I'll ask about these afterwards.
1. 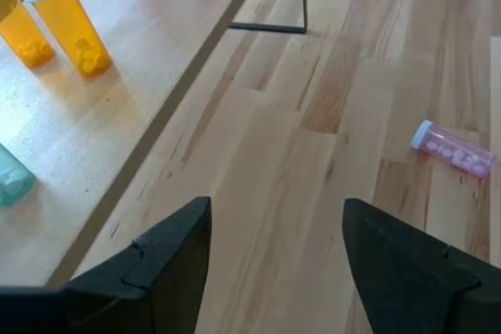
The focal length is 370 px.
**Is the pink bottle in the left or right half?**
Right

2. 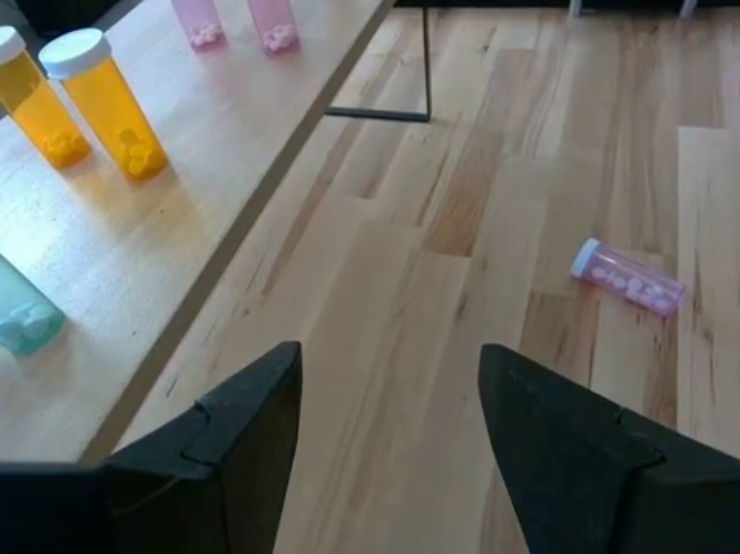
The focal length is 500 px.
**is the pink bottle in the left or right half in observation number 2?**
Right

